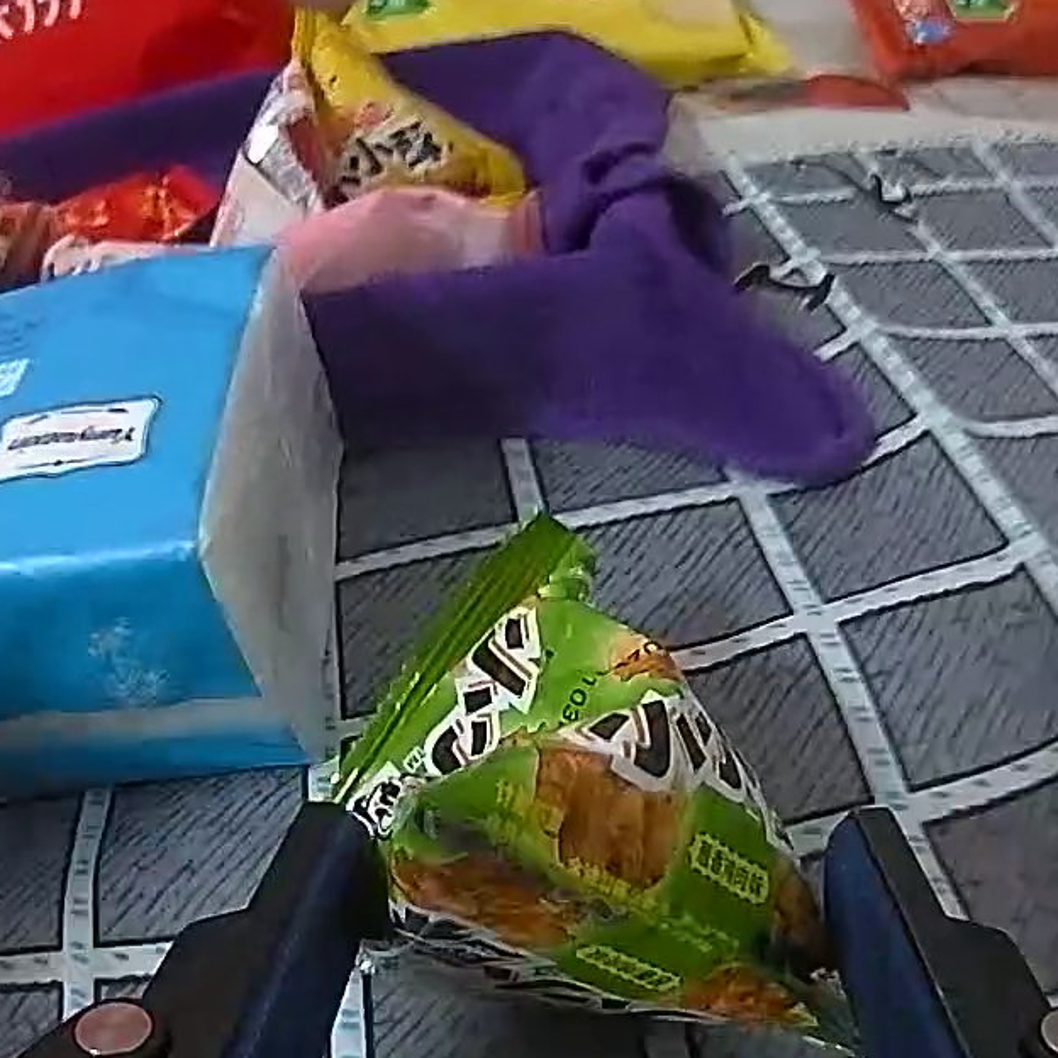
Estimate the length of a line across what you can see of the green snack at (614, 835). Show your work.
Real span ≈ 3.9 cm
Edges: (432, 957), (737, 754)
Span in pixels = √((737 - 432)² + (957 - 754)²) = 366 px
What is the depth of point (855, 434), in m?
0.205
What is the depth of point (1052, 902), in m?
0.134
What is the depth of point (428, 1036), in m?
0.130
